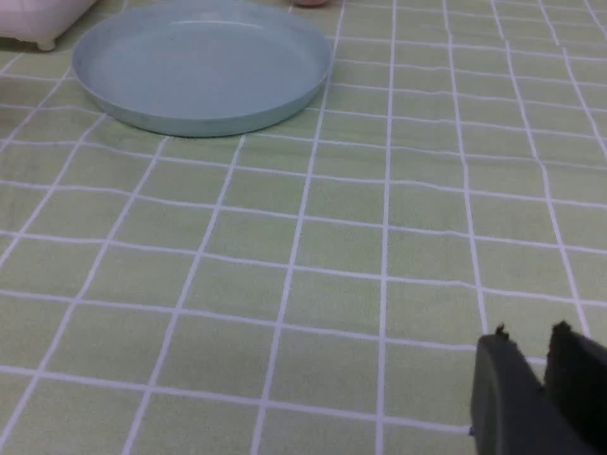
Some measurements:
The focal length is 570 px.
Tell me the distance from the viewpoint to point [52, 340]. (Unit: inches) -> The camera is 10 in from point [52, 340].
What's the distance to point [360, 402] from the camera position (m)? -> Approximately 0.24 m.
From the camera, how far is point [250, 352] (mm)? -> Estimated at 257 mm.
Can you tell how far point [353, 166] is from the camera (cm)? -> 37 cm.
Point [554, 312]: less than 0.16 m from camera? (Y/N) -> N
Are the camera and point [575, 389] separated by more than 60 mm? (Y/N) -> Y
